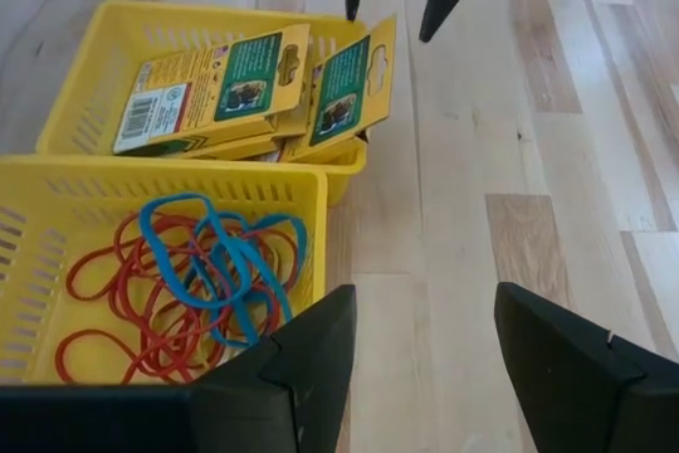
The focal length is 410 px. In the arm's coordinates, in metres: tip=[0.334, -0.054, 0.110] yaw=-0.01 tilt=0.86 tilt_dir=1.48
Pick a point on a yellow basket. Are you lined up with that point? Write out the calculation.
Yellow basket: pixel (62, 196)
Going straight down, the gripper lands at: (394, 377)
Error right in the image ≈ -0.169 m
Error up in the image ≈ 0.075 m
Image right, in the arm's axes = (cos(yaw), sin(yaw)) = (cos(-0.01), sin(-0.01)) = (1.000, -0.010)
Image up, in the arm's axes = (-sin(yaw), cos(yaw)) = (0.010, 1.000)
Move = error right * image right + error up * image up = -0.169 * (1.000, -0.010) + 0.075 * (0.010, 1.000) = (-0.168, 0.077) m
Goal = tip + move = (0.334, -0.054) + (-0.168, 0.077) = (0.166, 0.023) m
Length of the move = sqrt((-0.168)^2 + 0.077^2) = 0.185 m
Lined up (within 0.02 m)? 0.185 >= 0.02, so no
